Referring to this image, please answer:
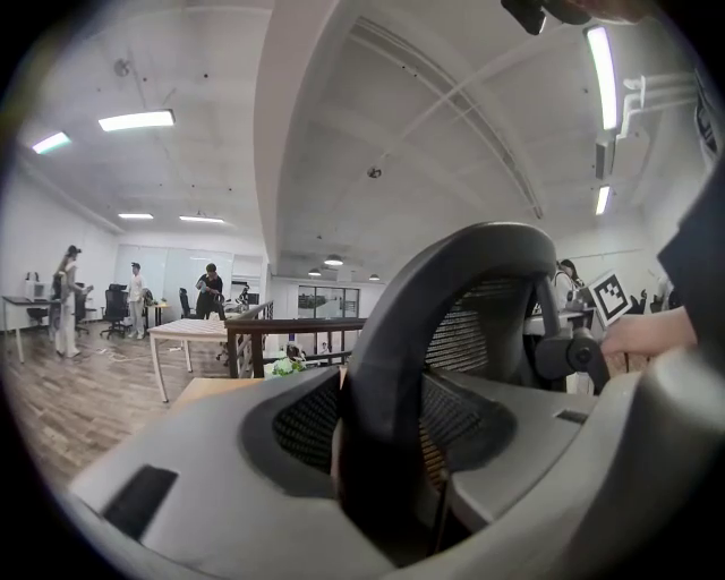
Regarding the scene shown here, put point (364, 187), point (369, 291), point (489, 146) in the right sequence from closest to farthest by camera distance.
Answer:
1. point (489, 146)
2. point (364, 187)
3. point (369, 291)

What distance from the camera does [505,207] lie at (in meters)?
3.490

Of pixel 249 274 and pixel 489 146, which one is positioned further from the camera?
pixel 249 274

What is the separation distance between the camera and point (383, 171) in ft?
9.361

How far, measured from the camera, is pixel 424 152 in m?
2.331

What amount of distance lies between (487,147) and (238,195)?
537.5cm

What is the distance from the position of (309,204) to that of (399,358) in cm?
451.0

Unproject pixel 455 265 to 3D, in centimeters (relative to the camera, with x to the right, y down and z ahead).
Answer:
(5.2, -1.3, 9.3)

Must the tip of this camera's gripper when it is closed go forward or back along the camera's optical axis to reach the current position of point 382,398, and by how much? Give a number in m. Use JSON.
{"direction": "back", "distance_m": 0.020}

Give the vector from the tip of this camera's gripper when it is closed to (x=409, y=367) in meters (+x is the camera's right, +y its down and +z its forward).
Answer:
(0.016, -0.008, -0.019)

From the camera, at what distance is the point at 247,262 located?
446.6 cm

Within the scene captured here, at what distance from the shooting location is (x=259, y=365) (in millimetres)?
879

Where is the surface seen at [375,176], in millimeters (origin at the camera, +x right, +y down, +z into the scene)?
(111, -1560, 2136)

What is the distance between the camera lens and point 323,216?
4.414 meters

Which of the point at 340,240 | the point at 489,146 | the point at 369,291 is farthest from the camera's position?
the point at 369,291

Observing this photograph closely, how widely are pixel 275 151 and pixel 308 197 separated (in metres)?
2.871

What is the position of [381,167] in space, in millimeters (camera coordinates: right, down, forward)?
(249, -2206, 2735)

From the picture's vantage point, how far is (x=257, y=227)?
4.391m

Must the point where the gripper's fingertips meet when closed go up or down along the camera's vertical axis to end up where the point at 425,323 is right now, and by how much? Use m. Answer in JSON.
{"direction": "up", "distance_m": 0.033}

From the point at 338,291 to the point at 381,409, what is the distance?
669.6cm

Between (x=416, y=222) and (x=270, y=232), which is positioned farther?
(x=416, y=222)

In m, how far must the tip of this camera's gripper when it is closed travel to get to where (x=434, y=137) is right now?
3.176

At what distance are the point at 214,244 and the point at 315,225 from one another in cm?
300.1

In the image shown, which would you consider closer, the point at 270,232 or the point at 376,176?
the point at 376,176

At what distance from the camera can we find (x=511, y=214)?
146.34 inches

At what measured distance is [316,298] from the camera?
635.1 centimetres

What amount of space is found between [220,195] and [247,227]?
120.0cm
